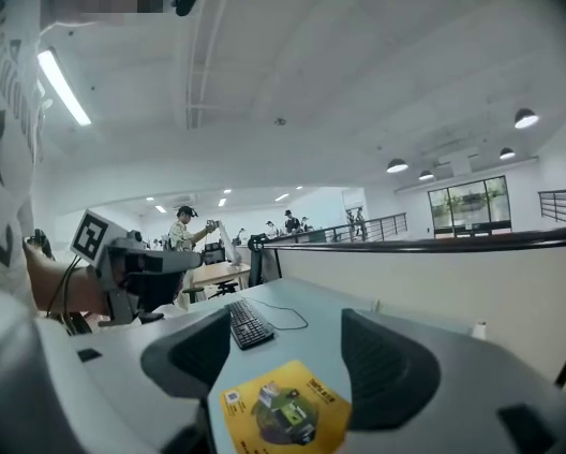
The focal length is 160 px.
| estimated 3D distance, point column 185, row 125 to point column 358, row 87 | 328.4cm |
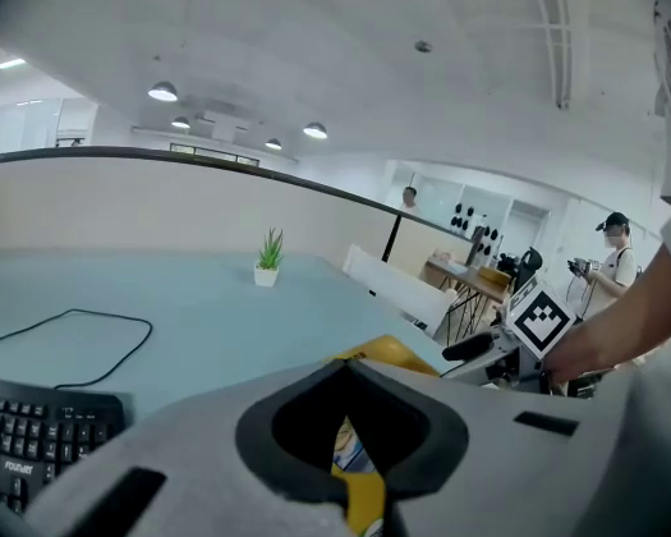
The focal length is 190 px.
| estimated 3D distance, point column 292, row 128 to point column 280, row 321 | 652.3cm |
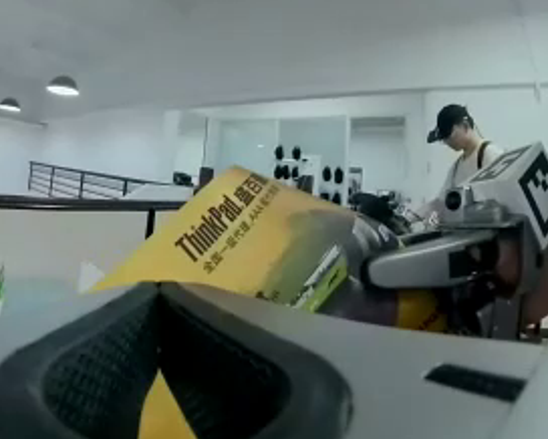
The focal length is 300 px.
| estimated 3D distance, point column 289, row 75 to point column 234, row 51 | 83.8cm |
